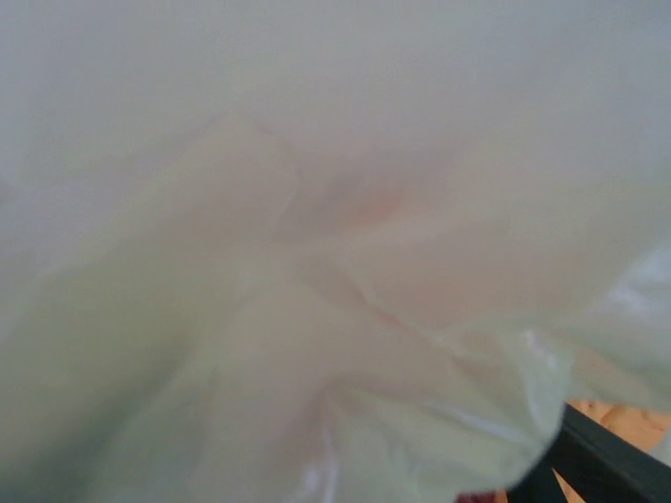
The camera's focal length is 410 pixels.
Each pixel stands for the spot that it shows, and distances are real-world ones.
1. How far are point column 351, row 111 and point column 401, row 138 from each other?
3.1 centimetres
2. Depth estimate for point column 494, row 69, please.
25.5 centimetres
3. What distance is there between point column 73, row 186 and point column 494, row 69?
24.1 centimetres
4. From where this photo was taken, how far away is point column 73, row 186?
15.1 centimetres
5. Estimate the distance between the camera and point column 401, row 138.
22.2 centimetres
